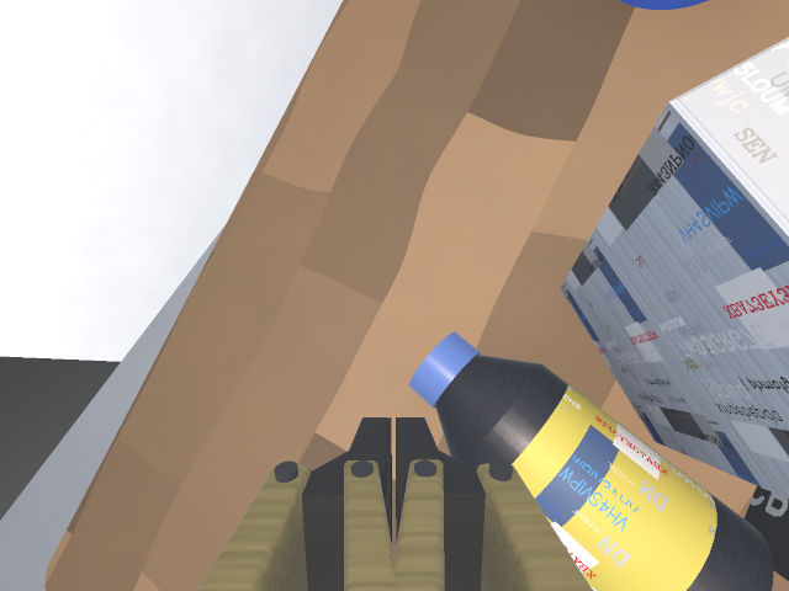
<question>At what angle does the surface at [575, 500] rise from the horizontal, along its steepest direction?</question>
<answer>3 deg</answer>
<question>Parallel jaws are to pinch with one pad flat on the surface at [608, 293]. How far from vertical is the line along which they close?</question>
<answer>90 deg</answer>
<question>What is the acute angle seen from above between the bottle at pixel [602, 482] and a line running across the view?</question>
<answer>41 deg</answer>
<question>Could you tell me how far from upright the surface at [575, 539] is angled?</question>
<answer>66 deg</answer>
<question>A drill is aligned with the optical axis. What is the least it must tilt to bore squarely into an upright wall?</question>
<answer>69 deg</answer>
